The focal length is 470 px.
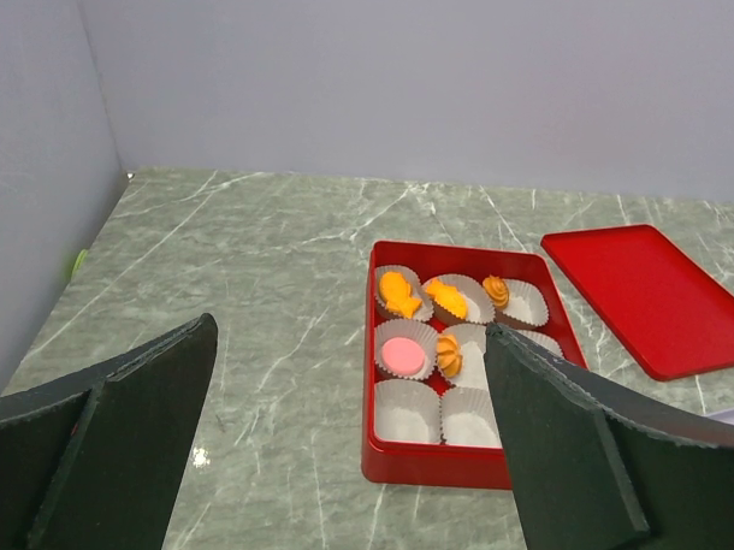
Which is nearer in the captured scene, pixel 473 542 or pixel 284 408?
pixel 473 542

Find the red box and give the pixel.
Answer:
[466, 467]

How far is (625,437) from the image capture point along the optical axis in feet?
0.23

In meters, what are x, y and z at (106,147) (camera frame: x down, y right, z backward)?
(-0.181, -0.369, -0.661)

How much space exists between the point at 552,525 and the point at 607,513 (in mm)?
26

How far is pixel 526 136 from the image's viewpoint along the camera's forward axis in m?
0.72

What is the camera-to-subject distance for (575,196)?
0.77 m

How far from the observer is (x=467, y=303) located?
1.782 feet

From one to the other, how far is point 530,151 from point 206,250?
1.660ft

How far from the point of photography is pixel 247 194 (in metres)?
0.68

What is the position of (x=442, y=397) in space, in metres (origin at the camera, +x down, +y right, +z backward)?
(0.111, 0.068, -0.426)

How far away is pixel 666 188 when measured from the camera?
0.79 m

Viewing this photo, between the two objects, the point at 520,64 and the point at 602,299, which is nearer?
the point at 602,299

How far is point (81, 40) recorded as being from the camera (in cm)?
58.6

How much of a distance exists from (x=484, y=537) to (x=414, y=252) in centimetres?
29.2

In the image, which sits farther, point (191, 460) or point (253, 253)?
point (253, 253)

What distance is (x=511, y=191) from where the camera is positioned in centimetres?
76.0
